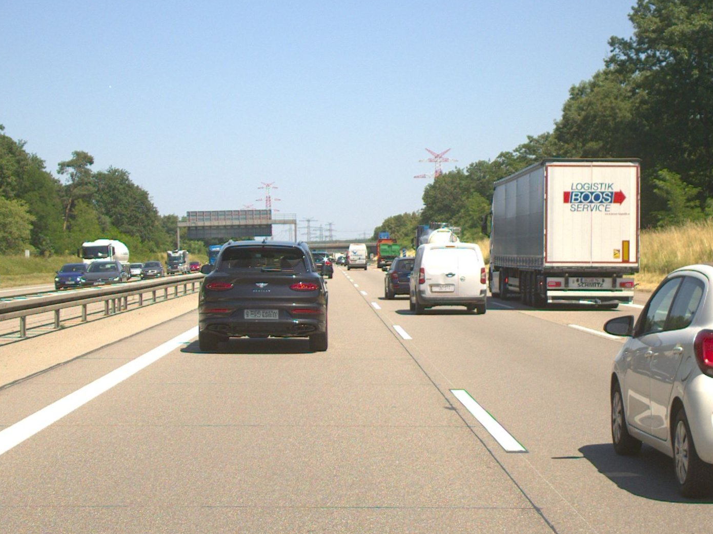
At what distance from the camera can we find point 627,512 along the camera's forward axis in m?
10.5

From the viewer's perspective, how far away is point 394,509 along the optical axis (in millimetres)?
10550

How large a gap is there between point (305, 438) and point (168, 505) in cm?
396

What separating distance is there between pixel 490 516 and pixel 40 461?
13.1 ft

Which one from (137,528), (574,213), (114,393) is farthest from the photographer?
(574,213)

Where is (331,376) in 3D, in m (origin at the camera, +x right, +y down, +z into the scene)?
(-0.31, 1.35, 21.74)

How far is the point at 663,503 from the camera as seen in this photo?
35.6 ft

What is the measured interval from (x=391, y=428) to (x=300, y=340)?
32.9 ft

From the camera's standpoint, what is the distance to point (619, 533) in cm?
966

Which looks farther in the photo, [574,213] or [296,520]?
[574,213]

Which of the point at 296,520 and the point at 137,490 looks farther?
the point at 137,490

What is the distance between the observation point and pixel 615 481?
11879 millimetres

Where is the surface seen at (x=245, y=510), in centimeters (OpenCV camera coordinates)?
(-65, 143, 1039)

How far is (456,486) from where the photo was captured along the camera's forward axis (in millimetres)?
11561

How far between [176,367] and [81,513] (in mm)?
12940

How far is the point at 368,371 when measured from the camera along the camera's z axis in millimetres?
22314

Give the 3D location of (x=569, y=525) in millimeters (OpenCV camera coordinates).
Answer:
(1190, 1438, 9859)

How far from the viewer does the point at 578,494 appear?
11.2 metres

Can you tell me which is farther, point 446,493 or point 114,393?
point 114,393

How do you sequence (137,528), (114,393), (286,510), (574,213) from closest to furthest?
(137,528), (286,510), (114,393), (574,213)

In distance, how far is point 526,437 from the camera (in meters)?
14.8

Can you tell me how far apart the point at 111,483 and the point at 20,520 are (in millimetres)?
1793

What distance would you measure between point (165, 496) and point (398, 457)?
2.65 m
